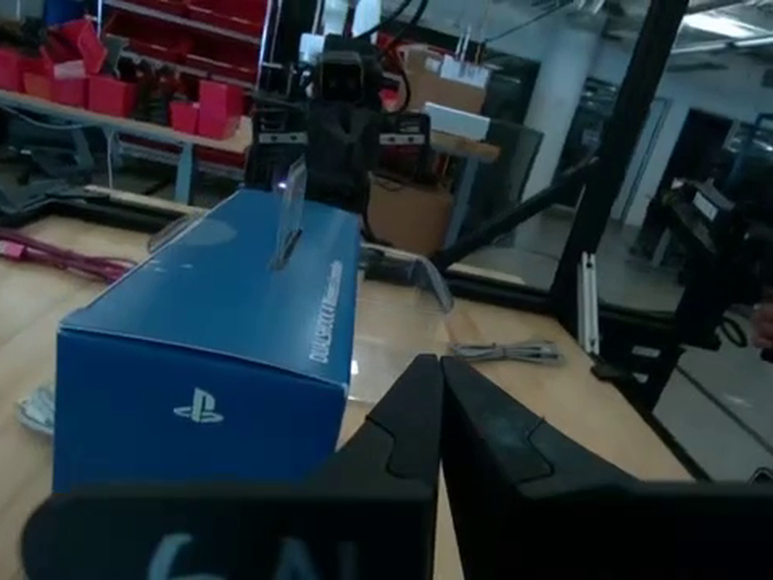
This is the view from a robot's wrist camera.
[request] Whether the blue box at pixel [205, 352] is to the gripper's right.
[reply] No.
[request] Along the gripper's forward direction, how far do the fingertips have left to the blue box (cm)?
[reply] 1.0
